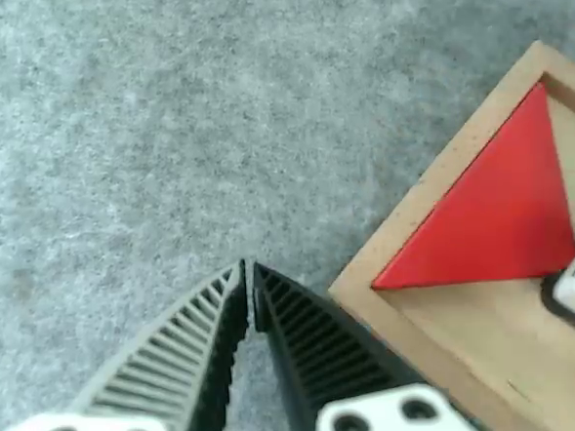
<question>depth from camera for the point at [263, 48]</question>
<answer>~5.6 in</answer>
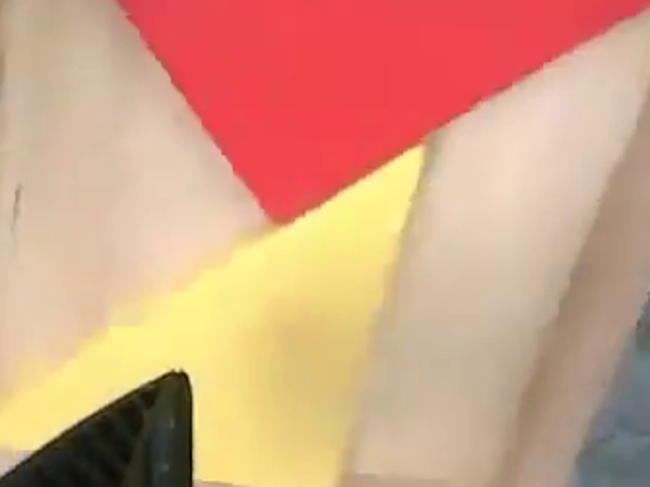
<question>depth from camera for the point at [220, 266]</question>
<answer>~6.2 in</answer>
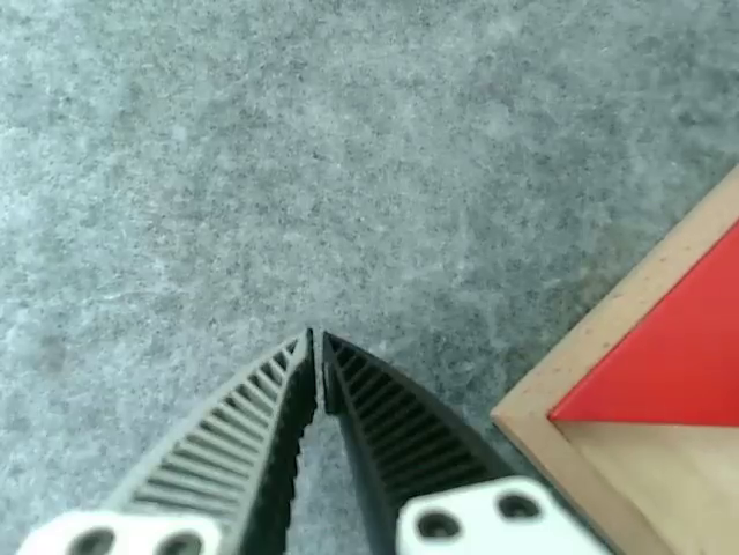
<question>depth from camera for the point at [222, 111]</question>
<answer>~5.5 in</answer>
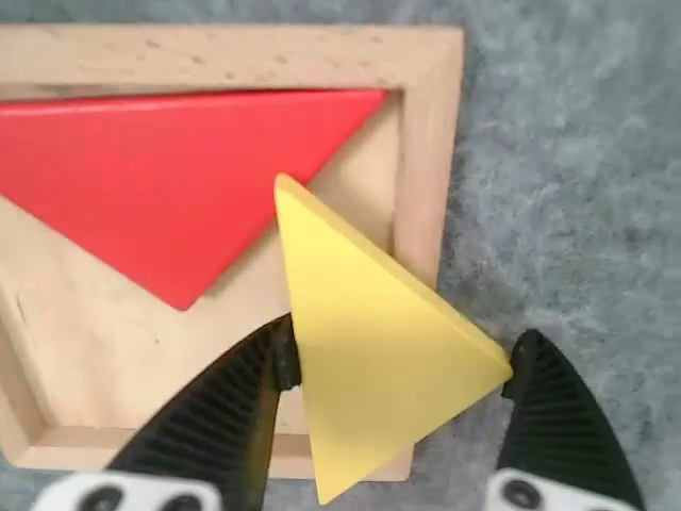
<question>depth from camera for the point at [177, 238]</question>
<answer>~4.6 in</answer>
